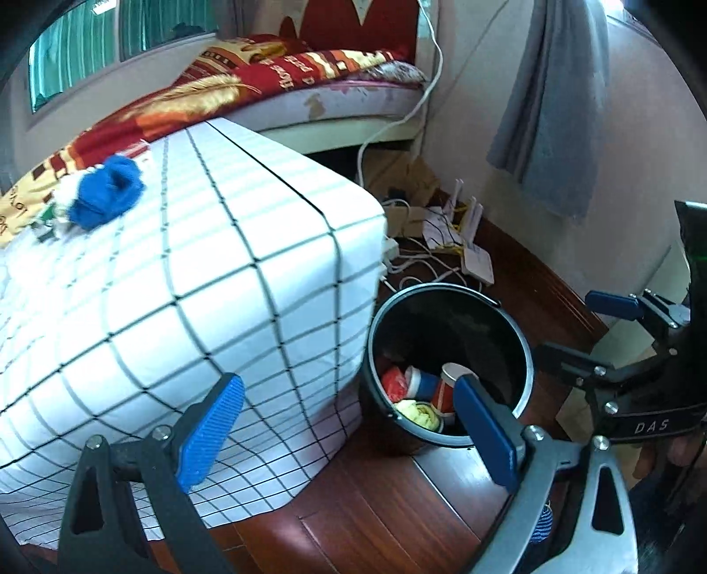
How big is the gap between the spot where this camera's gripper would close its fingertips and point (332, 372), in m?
0.143

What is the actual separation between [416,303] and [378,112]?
674 mm

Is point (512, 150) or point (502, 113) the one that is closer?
point (512, 150)

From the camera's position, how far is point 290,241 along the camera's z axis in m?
0.142

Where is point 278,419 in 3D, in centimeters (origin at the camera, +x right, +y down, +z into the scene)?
(-7.6, 13.5, 28.0)

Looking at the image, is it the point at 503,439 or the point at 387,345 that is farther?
the point at 387,345

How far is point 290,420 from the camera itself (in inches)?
11.87

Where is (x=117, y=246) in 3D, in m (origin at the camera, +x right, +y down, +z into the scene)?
(-0.172, -0.041, 0.147)

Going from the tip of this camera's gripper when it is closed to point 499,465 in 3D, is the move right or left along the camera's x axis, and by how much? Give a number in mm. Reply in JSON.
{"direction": "right", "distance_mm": 49}

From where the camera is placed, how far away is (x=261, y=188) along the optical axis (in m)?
0.178

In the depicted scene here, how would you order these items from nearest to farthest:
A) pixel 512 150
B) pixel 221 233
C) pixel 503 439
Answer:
pixel 503 439
pixel 221 233
pixel 512 150

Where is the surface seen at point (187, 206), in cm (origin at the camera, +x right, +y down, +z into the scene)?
(-11.9, -7.1, 17.0)

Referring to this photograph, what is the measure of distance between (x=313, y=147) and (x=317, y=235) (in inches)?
27.22

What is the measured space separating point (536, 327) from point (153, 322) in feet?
2.754

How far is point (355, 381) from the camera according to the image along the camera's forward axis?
336 mm

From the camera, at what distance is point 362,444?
18.21 inches

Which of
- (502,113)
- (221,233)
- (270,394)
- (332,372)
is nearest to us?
(221,233)

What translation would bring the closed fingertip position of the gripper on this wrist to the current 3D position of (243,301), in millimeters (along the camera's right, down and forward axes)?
(-53, -35, 4)

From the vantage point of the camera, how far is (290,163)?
20.8cm

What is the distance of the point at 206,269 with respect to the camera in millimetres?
126

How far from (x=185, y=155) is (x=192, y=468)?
1.171 ft

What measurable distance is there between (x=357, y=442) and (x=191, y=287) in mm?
453

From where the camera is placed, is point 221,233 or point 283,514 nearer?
point 221,233

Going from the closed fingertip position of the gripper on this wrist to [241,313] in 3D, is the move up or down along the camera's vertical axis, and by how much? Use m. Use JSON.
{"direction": "up", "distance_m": 0.028}

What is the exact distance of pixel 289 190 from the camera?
6.81 inches

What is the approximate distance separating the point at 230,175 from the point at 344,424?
14.89 inches

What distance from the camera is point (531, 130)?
43.0 centimetres
